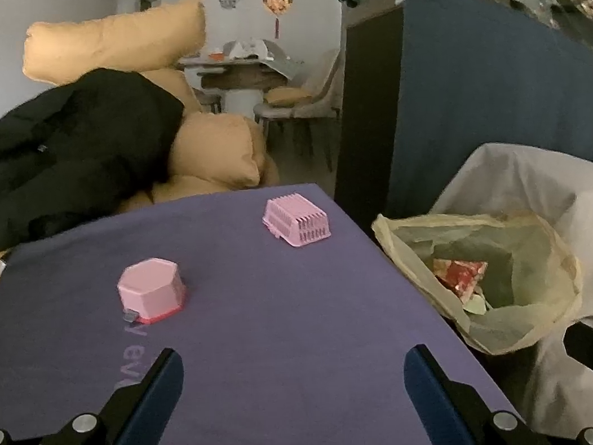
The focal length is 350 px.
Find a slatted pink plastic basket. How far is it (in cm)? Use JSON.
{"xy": [290, 217], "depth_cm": 41.2}
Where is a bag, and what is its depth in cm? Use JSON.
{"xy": [531, 283], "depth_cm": 36.8}
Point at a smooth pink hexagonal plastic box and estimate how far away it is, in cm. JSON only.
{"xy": [153, 291], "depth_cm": 29.9}
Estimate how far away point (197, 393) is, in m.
0.242
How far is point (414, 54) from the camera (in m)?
0.442
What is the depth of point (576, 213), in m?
0.316
